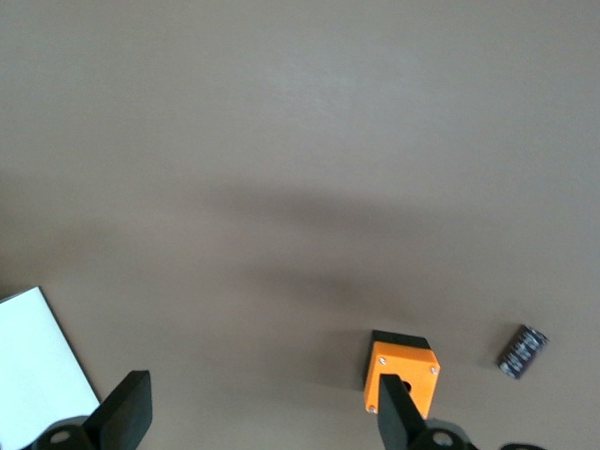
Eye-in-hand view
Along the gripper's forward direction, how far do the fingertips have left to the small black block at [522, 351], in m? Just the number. 0.288
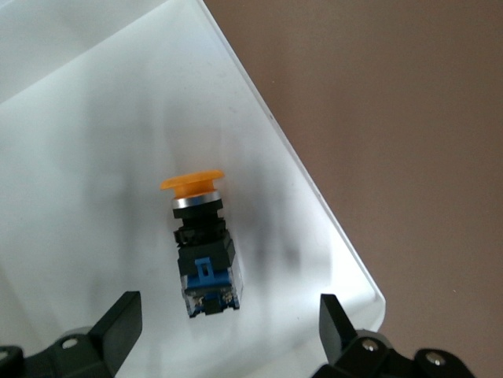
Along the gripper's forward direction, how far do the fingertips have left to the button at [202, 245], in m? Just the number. 0.013
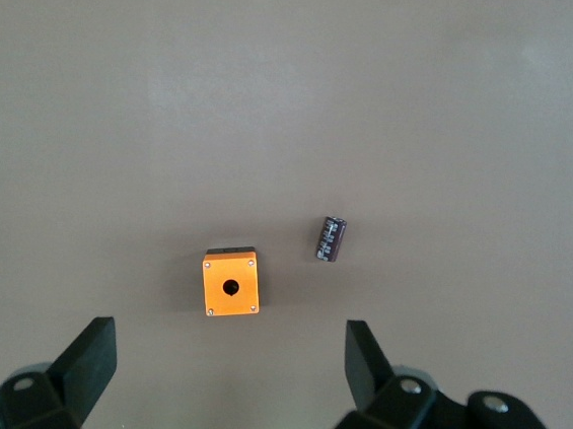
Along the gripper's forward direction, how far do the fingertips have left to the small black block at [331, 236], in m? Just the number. 0.394
